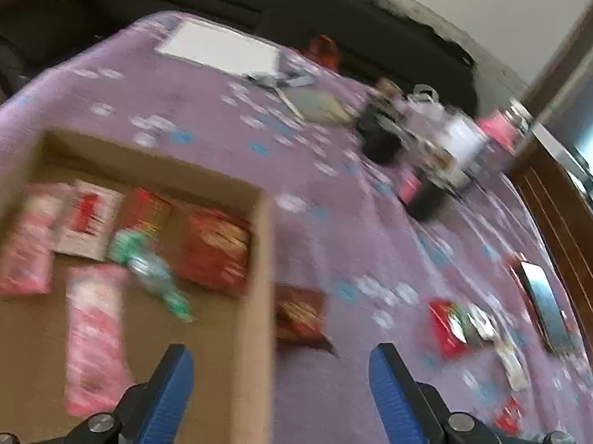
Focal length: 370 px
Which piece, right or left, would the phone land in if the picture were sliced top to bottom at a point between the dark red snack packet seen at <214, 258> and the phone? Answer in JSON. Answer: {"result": "right"}
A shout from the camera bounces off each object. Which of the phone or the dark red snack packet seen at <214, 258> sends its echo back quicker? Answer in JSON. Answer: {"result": "the dark red snack packet"}
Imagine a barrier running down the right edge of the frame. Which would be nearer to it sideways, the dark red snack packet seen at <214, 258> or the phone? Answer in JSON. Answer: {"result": "the phone"}
